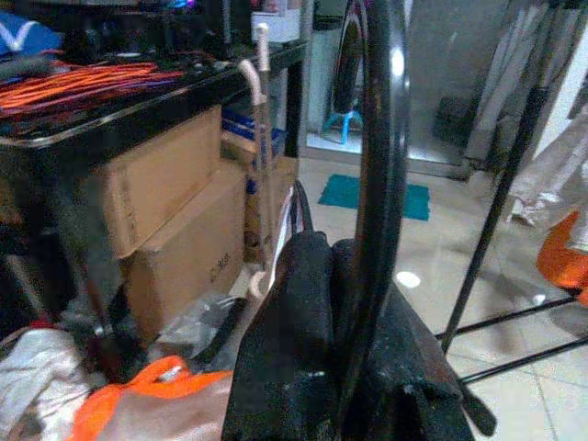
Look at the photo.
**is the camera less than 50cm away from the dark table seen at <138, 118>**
no

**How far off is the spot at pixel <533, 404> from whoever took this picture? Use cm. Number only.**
94.1

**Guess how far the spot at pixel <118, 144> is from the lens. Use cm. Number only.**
64.7

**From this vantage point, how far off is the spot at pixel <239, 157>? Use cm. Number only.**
116.8

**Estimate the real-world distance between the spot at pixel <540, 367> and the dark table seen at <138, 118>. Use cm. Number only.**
118.0

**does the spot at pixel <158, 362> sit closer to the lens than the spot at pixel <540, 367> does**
yes

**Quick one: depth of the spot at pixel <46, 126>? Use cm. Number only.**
53.3

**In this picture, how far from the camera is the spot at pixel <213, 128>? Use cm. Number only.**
102.0

